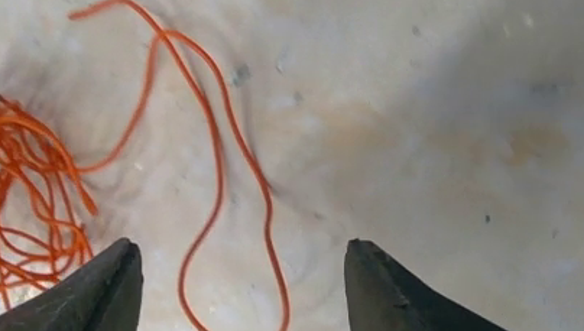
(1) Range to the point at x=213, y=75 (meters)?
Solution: about 0.194 meters
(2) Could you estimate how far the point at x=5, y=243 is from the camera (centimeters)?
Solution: about 24.6 centimeters
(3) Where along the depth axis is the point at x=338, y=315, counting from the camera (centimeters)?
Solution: about 19.5 centimeters
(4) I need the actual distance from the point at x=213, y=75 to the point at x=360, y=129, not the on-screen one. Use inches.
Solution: about 2.0 inches
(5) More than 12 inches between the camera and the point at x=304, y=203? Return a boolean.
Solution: false
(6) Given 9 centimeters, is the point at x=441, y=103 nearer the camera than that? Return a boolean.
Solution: false
